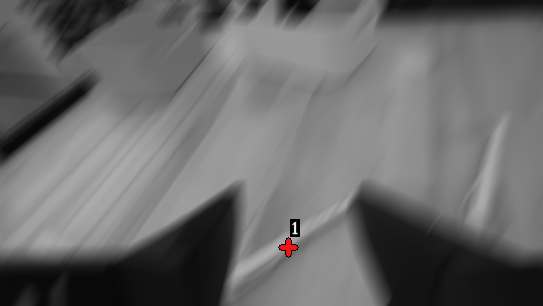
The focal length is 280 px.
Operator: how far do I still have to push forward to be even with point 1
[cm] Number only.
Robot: 8.0
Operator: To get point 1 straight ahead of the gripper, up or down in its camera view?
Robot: down
